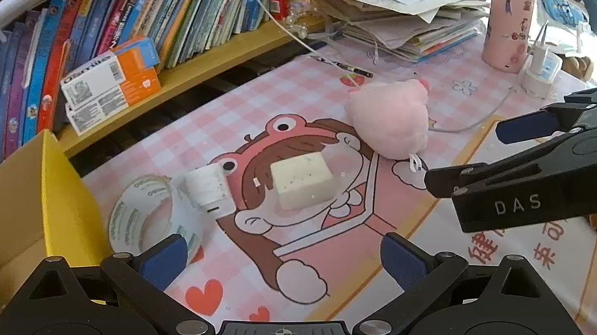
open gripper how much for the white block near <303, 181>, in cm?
About 5.3 cm.
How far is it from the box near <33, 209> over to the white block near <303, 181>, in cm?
I'd say 31.4 cm.
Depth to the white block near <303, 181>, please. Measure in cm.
I'd say 28.2 cm.
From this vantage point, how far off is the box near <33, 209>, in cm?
It's roughly 27.6 cm from the lens.
